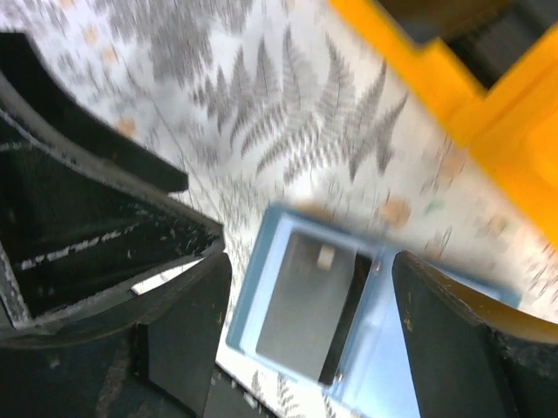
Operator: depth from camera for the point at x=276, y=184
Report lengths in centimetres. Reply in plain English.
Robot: The point at x=276, y=184 sits about 25.7 centimetres away.
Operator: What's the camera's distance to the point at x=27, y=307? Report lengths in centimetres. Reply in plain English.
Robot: About 13.8 centimetres from the camera.
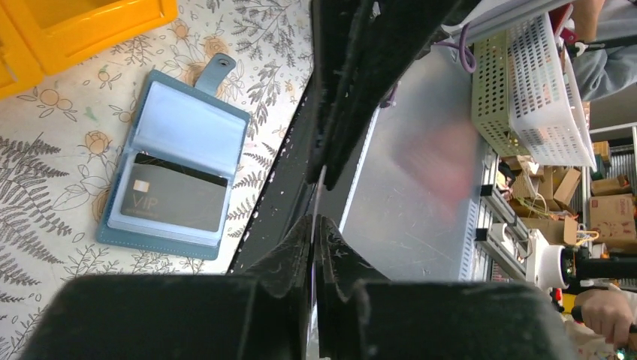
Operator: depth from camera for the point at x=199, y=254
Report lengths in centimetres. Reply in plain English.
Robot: The point at x=199, y=254 sits about 30.3 centimetres away.
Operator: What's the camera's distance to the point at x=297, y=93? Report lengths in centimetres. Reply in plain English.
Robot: About 41.3 centimetres from the camera.
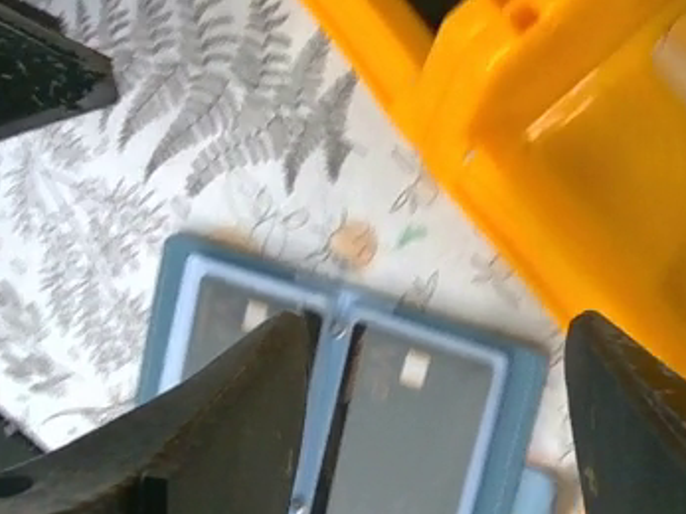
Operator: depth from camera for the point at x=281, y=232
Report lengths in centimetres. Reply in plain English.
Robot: The point at x=281, y=232 sits about 33.4 centimetres away.
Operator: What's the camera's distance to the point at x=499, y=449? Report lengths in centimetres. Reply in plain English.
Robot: About 29.3 centimetres from the camera.
